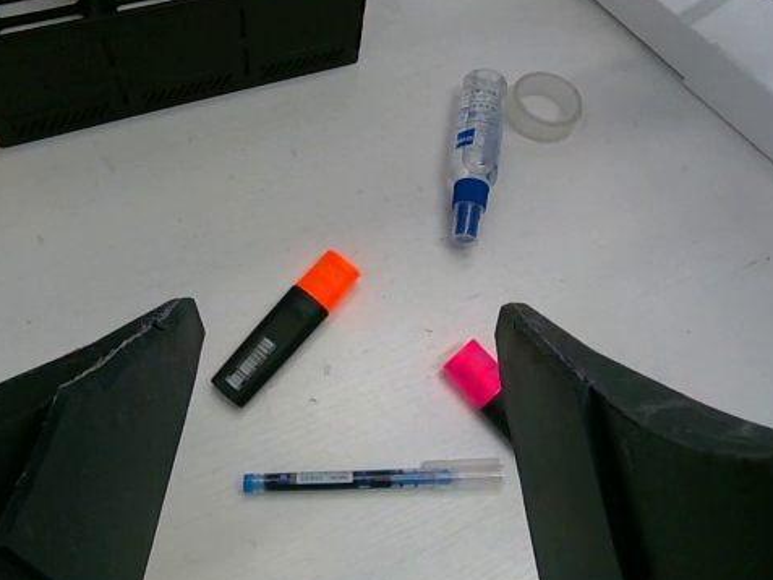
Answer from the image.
**Question:** An instruction says 'move ___ from the pink highlighter at pixel (x=472, y=368) to reach the orange-capped highlighter at pixel (x=303, y=310)' in the camera's view. Which word would make it wrong, left or right?
**Answer:** right

**Question:** The arm sets a ruler down so it separates the orange-capped highlighter at pixel (x=303, y=310) from the pink highlighter at pixel (x=472, y=368). Which side of the ruler is the pink highlighter at pixel (x=472, y=368) on in the image, left or right?
**Answer:** right

